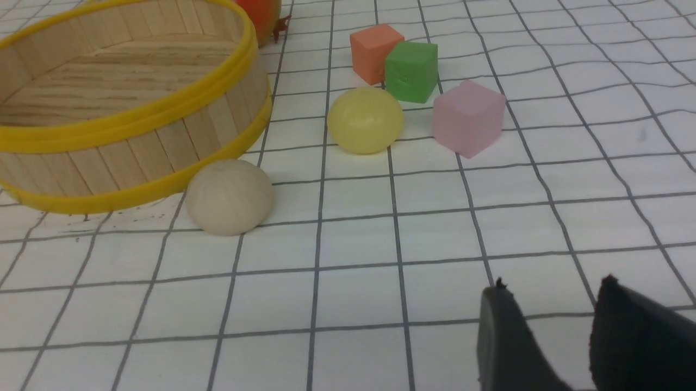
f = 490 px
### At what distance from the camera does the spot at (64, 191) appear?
33.1 centimeters

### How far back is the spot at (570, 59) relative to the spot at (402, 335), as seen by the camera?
17.8 centimeters

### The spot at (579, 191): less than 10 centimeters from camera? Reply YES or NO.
NO

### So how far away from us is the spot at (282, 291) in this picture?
27.9 centimeters

